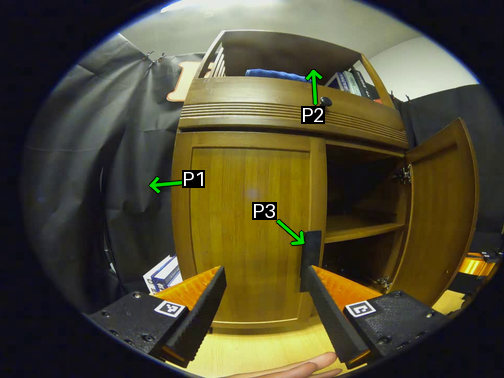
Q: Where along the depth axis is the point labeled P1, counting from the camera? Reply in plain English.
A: Roughly 58.9 cm.
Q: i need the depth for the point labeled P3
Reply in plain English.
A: I'd estimate 28.2 cm.
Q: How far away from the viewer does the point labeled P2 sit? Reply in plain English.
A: I'd say 56.1 cm.
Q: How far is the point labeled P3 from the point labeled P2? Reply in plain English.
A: I get 80.9 cm.
